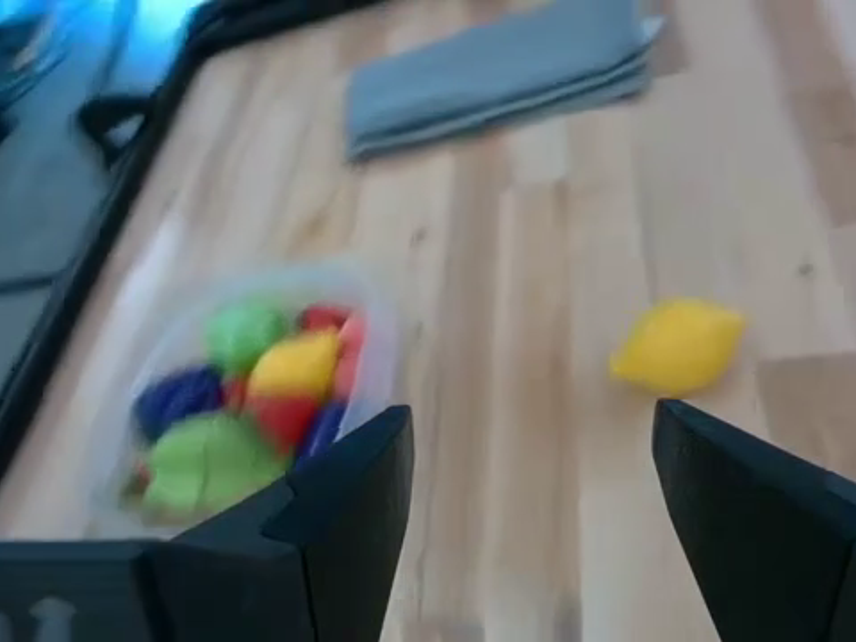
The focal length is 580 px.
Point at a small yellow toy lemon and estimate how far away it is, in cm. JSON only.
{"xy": [674, 355], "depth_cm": 26.2}
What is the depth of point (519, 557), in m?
0.267
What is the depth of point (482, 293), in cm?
35.4
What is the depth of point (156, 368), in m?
0.346
